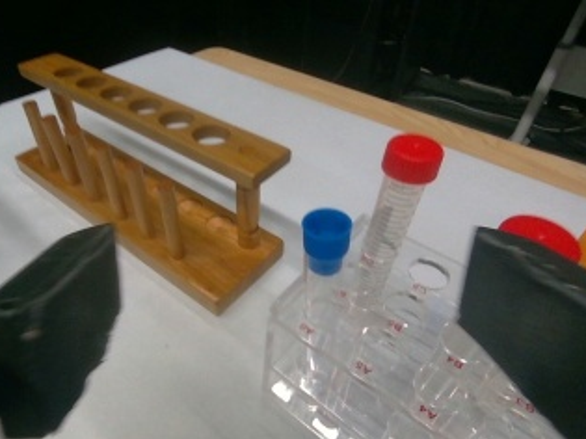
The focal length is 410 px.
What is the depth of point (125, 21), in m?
1.152
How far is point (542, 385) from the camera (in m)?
0.069
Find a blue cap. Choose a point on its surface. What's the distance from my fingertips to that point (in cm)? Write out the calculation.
Where the fingertips would meet: at (280, 246), depth ≈ 11.2 cm
Blue cap: at (326, 224), depth ≈ 13.6 cm
Forward = object depth - fingertip depth = 13.6 - 11.2 = 2.4 cm
Right of the fingertips ≈ 1.7 cm
Down from the fingertips ≈ -0.6 cm
Total distance = √(forward² + right² + down²) = √(2.4² + 1.7² + (-0.6)²) = 3.0 cm
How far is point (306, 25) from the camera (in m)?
1.449
